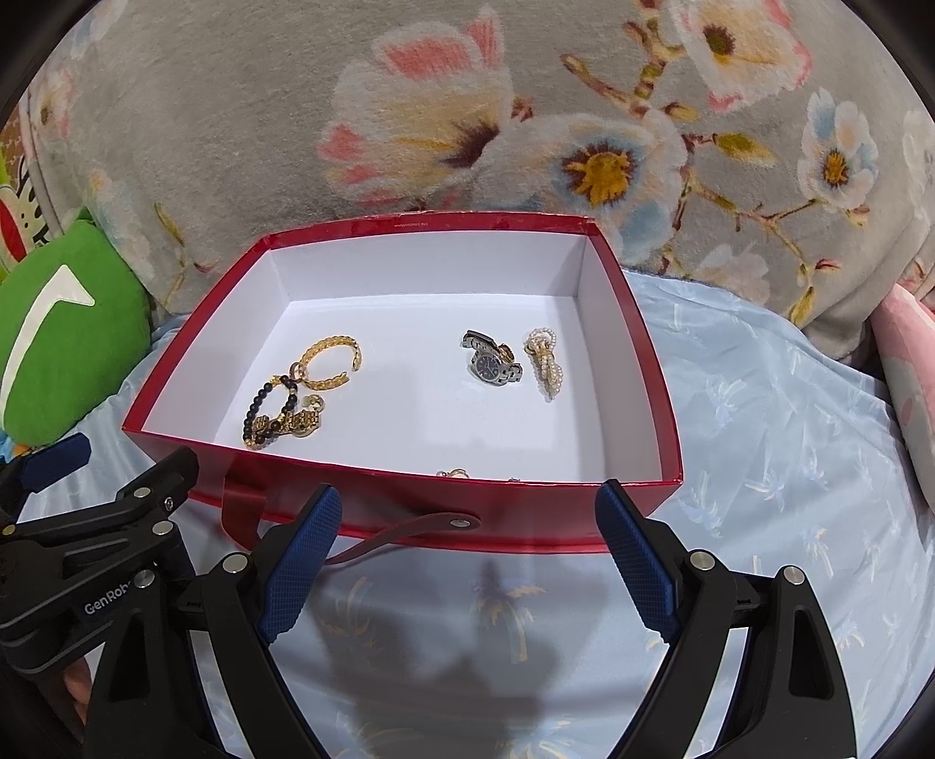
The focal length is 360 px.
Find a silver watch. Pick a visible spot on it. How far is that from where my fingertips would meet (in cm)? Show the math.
Where the fingertips would meet: pixel (473, 492), depth: about 12.9 cm
Silver watch: pixel (492, 365), depth: about 28.4 cm
Ahead = object depth - fingertip depth = 28.4 - 12.9 = 15.5 cm
Right of the fingertips: about 1.7 cm
Down from the fingertips: about -5.8 cm
Distance = sqrt(ahead^2 + right^2 + down^2) = sqrt(15.5^2 + 1.7^2 + (-5.8)^2) = 16.6 cm
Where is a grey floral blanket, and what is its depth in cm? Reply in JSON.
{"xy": [467, 116], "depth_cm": 24.0}
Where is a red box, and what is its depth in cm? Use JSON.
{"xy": [409, 507], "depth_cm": 16.1}
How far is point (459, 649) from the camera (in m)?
0.16
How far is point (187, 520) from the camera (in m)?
0.20
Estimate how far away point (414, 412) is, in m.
0.27
